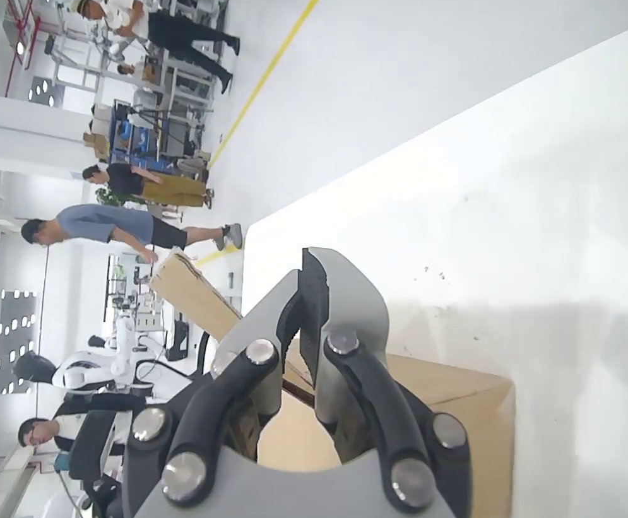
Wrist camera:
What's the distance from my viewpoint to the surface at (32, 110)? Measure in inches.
That's 159.0 inches.

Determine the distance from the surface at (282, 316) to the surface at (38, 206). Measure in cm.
Straight line: 735.7 centimetres.

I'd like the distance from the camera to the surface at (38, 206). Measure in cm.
Maybe 530.9 centimetres.

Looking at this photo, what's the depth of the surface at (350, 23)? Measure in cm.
Roughly 159.7 centimetres.

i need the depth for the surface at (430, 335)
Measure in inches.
11.9 inches.

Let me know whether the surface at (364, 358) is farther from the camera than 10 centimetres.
no

